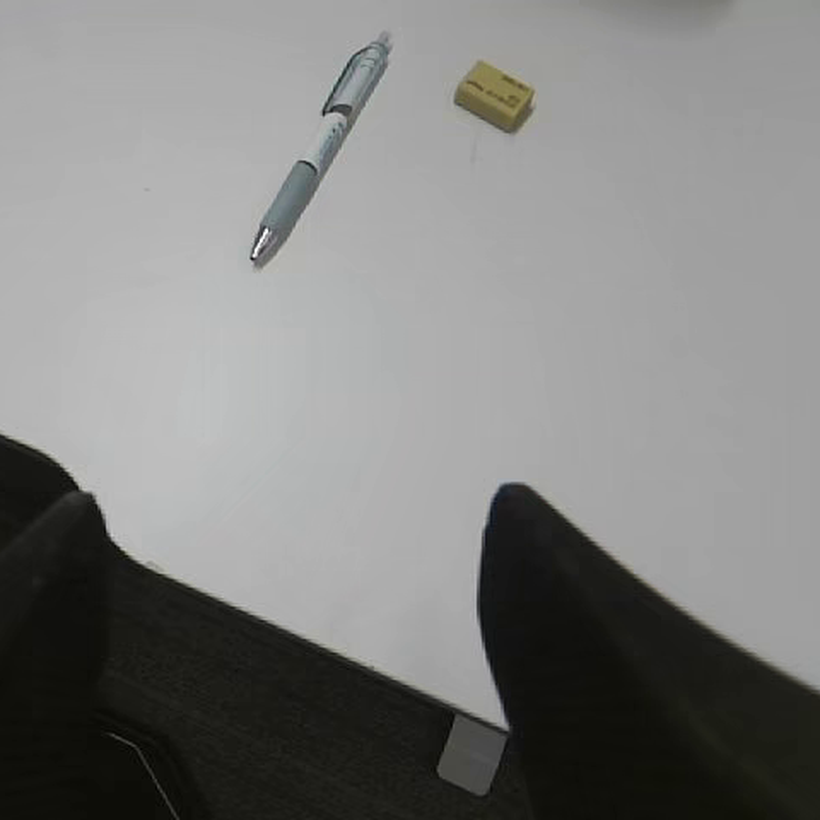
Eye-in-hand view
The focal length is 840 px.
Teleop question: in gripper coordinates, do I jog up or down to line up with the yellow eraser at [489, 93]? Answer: up
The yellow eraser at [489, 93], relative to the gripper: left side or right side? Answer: right
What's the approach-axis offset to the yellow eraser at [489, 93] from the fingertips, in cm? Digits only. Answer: 31.4
